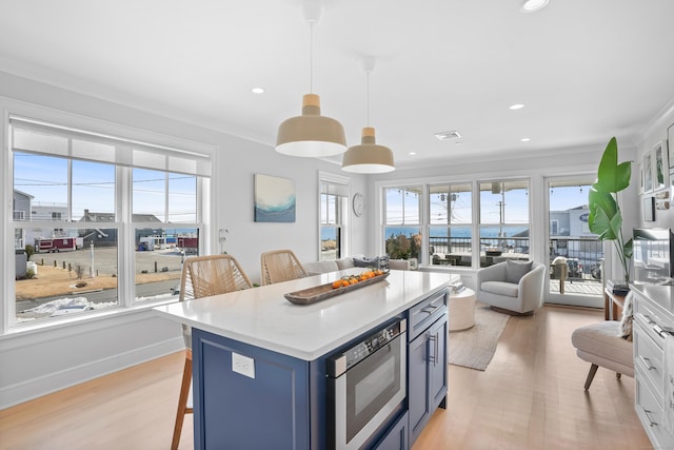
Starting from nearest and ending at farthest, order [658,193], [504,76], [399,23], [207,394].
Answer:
[207,394] → [399,23] → [504,76] → [658,193]

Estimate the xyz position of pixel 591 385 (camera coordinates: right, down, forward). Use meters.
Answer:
(2.07, 1.31, 2.81)

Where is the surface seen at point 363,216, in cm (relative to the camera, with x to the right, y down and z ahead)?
(55, -17, 705)

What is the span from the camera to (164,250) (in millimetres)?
3639

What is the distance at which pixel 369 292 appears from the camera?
2.15 meters

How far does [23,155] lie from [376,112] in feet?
10.2

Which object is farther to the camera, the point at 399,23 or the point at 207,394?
the point at 399,23

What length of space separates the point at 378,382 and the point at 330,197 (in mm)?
4703

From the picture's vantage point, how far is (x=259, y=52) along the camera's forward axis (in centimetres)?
238

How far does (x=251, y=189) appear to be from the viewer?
4.45m

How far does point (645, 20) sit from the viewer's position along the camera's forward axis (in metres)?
2.01

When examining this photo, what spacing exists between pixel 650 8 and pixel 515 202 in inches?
168

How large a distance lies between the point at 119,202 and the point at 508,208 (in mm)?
5666

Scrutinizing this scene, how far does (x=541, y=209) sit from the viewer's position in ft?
18.3

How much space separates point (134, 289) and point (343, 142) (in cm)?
272

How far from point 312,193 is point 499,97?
10.1 ft

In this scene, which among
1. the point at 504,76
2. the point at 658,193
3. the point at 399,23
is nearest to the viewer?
the point at 399,23

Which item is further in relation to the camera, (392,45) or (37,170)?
(37,170)

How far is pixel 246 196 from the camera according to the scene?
14.4 feet

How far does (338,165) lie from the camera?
621cm

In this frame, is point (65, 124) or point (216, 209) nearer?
point (65, 124)

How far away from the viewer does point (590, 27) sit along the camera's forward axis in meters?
2.08

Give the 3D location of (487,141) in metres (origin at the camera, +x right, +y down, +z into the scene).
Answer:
(2.14, -1.19, 4.92)
